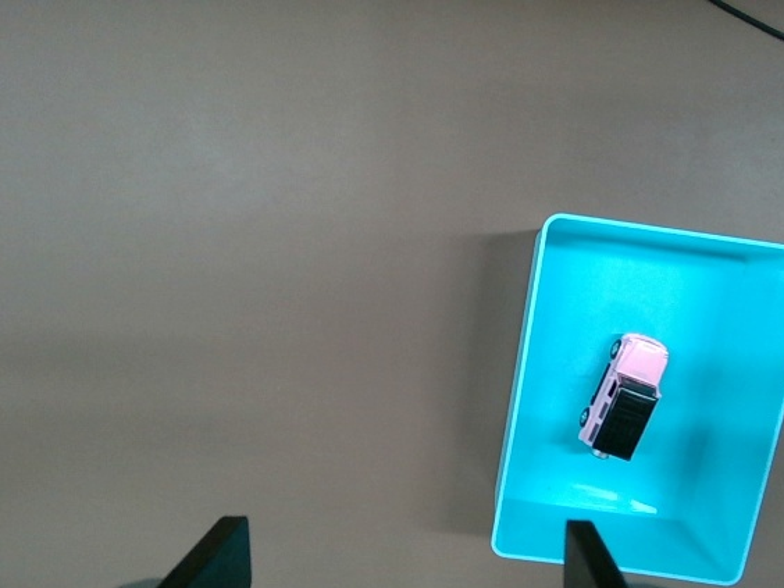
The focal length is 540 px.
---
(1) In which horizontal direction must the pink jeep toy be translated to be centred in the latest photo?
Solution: Left.
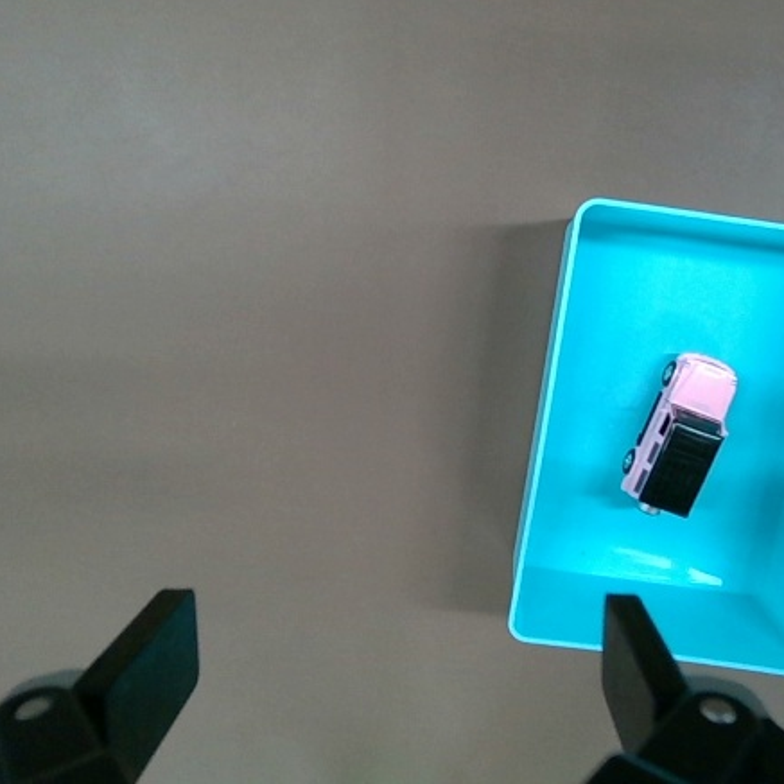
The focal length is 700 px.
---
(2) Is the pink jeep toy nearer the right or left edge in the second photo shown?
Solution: Right.
